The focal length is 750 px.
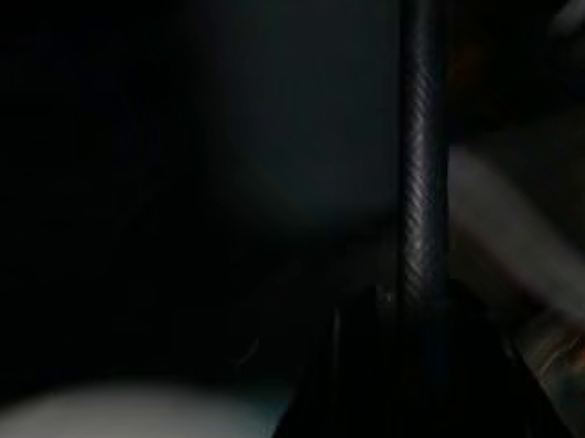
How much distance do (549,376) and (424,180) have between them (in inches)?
16.94

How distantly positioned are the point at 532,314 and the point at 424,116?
426 mm

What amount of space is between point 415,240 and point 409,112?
0.016m

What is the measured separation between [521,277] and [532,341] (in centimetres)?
6.0

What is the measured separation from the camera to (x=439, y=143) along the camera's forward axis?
9.2 centimetres

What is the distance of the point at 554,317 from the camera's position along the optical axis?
19.26 inches

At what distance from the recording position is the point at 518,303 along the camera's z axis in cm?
47.0

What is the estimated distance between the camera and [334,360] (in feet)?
0.291

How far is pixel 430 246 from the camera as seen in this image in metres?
0.091

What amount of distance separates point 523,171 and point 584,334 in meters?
0.126

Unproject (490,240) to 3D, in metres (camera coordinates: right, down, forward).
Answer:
(0.118, 0.013, 0.434)

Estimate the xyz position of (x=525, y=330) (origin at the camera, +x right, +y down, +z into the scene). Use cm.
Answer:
(15.8, 7.6, 49.3)

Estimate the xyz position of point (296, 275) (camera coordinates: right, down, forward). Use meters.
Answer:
(0.002, 0.027, 0.354)

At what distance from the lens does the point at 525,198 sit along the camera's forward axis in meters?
0.453

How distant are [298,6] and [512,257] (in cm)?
21.7

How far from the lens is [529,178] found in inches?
17.83

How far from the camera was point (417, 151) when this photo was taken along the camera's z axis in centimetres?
9.2

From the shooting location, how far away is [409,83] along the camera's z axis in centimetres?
9.2
